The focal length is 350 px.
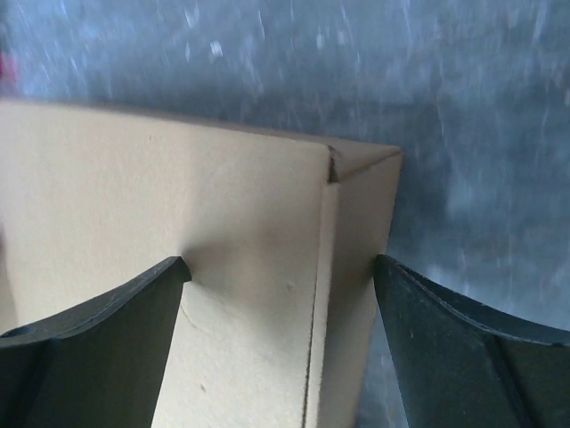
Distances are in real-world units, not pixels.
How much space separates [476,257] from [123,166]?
0.507 ft

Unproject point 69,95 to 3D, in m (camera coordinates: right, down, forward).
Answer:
(-0.184, -0.102, 0.296)

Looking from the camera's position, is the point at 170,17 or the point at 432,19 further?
the point at 170,17

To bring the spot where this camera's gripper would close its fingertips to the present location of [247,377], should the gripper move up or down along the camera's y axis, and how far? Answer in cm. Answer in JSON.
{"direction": "down", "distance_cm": 4.3}

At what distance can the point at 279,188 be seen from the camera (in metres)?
0.112

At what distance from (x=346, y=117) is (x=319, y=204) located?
65mm

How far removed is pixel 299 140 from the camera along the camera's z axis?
0.352 feet

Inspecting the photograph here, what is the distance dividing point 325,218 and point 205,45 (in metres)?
0.138

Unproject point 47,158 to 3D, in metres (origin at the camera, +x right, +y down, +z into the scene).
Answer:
(-0.129, -0.031, 0.189)

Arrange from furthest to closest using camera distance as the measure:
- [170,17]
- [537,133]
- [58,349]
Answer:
[170,17] > [537,133] > [58,349]

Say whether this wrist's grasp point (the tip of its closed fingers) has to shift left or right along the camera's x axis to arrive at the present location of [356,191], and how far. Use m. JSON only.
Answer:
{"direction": "right", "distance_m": 0.025}

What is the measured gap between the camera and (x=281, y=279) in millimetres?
117

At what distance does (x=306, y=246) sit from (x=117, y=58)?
0.215 m

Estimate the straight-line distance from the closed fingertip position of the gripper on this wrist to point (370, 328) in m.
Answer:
0.062

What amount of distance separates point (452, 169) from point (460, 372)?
8.2 centimetres

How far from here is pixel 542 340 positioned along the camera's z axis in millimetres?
62

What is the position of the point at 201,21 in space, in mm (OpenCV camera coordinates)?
(-44, -104, 186)

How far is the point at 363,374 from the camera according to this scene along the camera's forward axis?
189 mm

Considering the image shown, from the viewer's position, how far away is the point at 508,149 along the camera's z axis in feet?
0.400

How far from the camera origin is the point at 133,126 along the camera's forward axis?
147mm

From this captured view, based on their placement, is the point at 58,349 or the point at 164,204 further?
the point at 164,204

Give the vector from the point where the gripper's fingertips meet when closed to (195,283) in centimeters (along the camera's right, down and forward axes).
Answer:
(-3.4, 0.7, -0.7)

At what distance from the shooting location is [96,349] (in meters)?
0.079

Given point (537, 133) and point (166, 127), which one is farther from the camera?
point (166, 127)

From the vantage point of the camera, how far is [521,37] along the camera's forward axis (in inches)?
4.37

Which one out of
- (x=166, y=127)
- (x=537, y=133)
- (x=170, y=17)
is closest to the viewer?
(x=537, y=133)

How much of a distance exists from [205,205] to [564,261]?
131 mm
